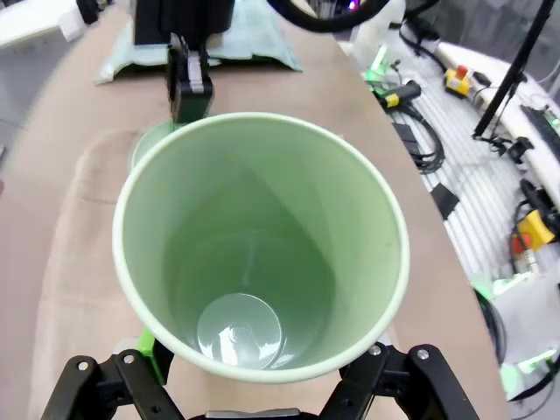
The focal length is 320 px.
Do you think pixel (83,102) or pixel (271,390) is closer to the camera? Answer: I'd say pixel (271,390).
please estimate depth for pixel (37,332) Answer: Estimated at 24.3 centimeters.
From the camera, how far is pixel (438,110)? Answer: It's roughly 78.9 centimeters from the lens.
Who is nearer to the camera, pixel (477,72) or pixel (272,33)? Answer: The nearer one is pixel (272,33).
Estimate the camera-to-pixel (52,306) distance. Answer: It's 26.2 centimeters away.
